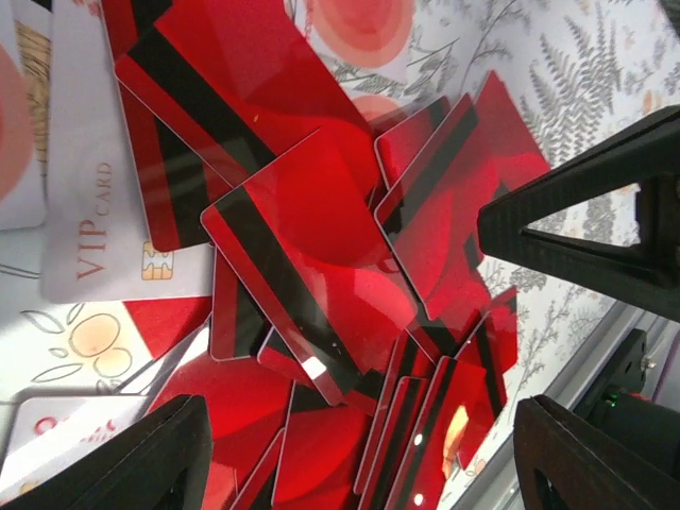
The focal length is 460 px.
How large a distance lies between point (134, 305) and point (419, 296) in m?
0.116

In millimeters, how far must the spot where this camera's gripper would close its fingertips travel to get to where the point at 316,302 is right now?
72

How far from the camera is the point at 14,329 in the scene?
11.6cm

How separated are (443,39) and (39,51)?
152 mm

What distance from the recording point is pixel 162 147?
12.8 cm

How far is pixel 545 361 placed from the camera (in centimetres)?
31.4

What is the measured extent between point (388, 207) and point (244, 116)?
0.221 ft

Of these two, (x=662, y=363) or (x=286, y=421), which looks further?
(x=662, y=363)

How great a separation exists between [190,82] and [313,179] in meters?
0.049

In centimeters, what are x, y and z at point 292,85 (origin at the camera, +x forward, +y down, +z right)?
(15.0, -5.5, -1.5)

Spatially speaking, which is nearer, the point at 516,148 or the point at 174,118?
the point at 174,118

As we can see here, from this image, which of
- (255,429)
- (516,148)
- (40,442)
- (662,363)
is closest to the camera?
(40,442)

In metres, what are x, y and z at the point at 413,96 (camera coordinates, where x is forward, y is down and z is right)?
(0.190, -0.066, 0.031)

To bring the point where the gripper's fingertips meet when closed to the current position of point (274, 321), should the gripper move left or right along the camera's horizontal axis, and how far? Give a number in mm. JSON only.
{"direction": "left", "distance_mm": 27}

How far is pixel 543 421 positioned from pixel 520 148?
19.8 centimetres

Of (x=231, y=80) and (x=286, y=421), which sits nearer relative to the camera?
(x=231, y=80)

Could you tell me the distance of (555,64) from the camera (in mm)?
259

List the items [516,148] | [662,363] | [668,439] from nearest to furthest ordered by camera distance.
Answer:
[516,148] < [668,439] < [662,363]

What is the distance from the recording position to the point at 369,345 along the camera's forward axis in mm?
184

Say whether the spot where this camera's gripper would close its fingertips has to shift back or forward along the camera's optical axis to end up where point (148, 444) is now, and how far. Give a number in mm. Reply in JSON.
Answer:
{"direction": "back", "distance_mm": 24}

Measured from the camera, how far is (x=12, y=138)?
109 millimetres

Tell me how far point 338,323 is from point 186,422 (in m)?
0.092

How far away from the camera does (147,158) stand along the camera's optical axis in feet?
0.415

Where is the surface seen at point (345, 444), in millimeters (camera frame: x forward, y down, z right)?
(188, 78, 2)

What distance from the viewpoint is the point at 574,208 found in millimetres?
304

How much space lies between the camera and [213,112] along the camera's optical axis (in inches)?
5.32

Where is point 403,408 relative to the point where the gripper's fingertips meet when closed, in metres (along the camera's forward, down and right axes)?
(0.112, 0.035, 0.024)
